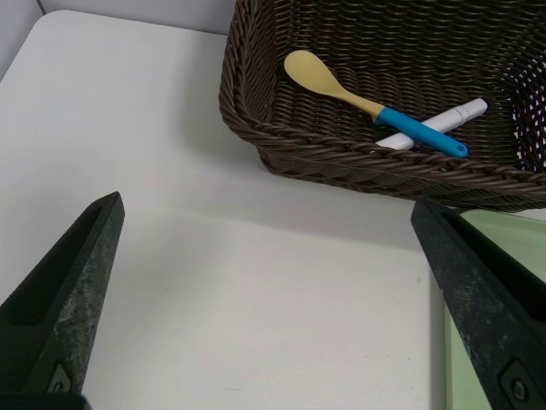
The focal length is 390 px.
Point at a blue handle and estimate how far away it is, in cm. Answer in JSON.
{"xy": [410, 127], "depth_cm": 32.4}
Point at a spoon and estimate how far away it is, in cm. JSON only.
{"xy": [308, 71], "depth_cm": 36.1}
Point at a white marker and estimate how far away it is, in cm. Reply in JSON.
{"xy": [455, 116], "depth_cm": 34.1}
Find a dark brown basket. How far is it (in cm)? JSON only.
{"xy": [423, 55], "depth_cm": 36.6}
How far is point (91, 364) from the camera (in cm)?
27.6
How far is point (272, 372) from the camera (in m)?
0.28
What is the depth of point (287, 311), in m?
0.29
